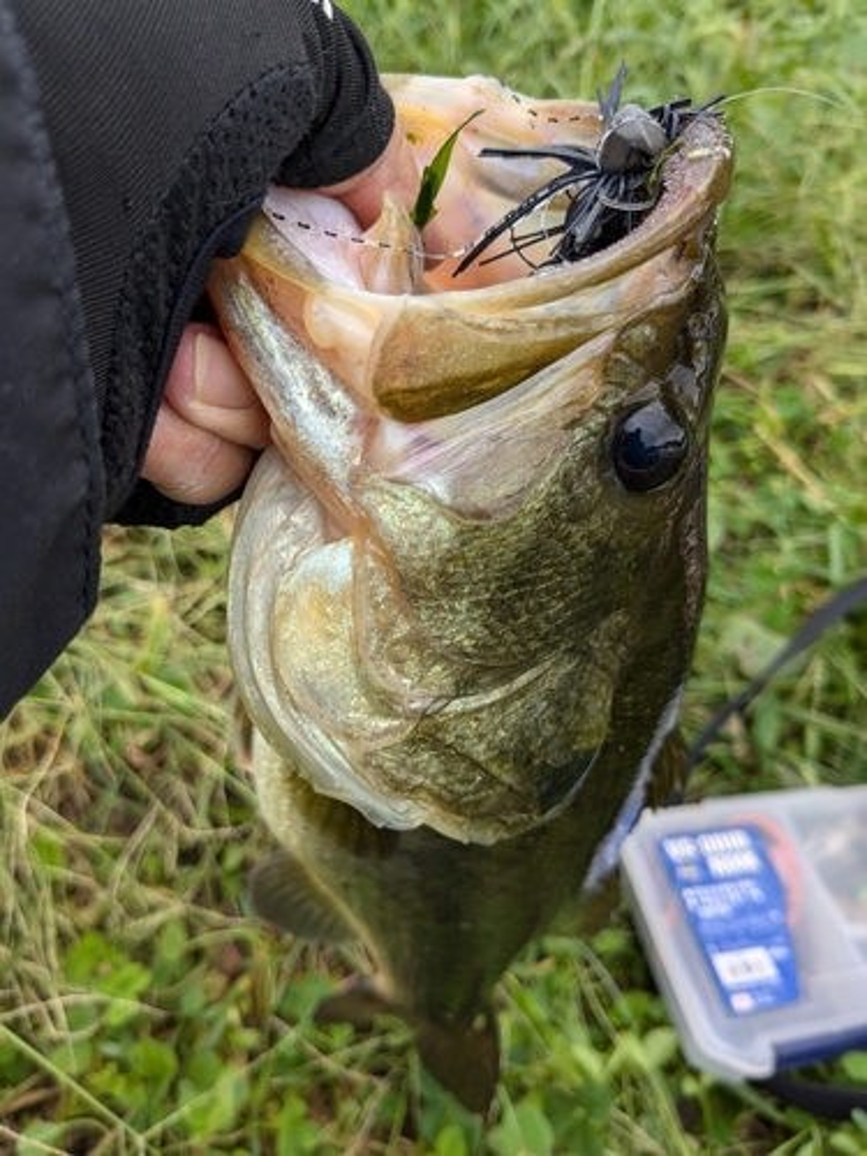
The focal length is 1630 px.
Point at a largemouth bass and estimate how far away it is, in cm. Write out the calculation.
Pixel: (468, 558)
Edges: (433, 1071), (509, 93)
Size in pixels = √((509 − 433)² + (1071 − 93)²) = 981 px
True size ≈ 26.0 cm
Distance = focal length × true size / size in pixels = 1630 × 26.0 / 981 = 43.2 cm
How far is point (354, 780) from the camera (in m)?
0.453
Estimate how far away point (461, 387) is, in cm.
39.4
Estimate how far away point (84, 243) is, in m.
0.363
